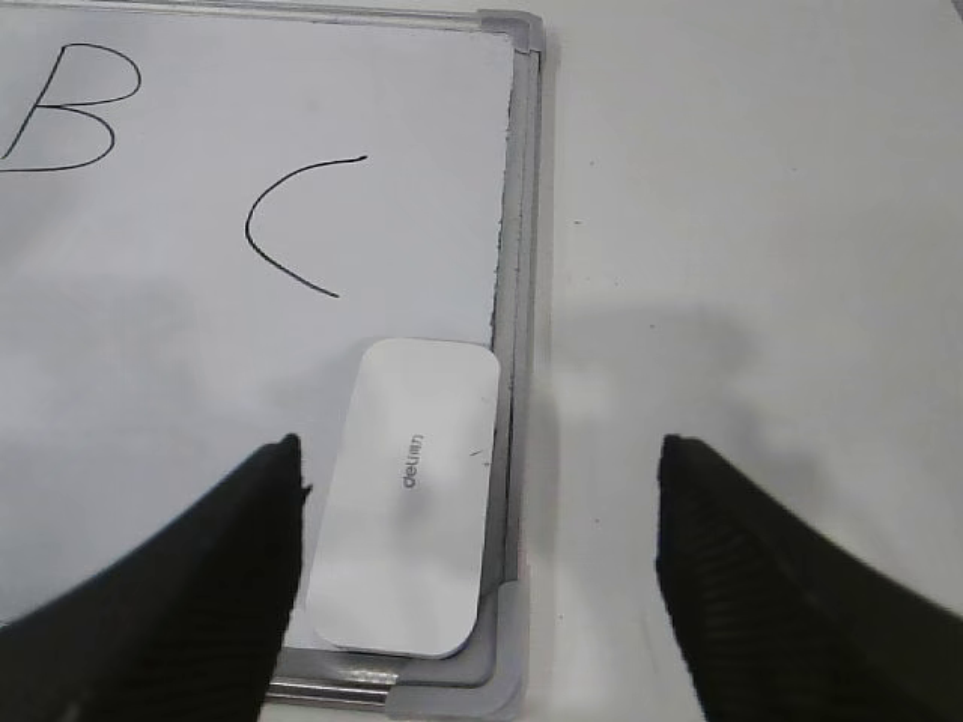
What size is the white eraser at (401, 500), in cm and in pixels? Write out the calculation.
Real span ≈ 13.7 cm
Edges: (386, 652), (418, 338)
Span in pixels = √((418 - 386)² + (652 - 338)²) = 316 px
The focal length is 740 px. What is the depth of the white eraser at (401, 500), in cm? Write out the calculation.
Distance = focal length · real span / span in pixels = 740 · 13.7 / 316 = 32.1 cm
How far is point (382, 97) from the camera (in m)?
0.492
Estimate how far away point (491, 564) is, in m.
0.305
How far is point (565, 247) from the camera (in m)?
0.423
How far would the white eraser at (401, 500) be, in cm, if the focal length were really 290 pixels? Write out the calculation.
Distance = focal length · real span / span in pixels = 290 · 13.7 / 316 = 12.6 cm
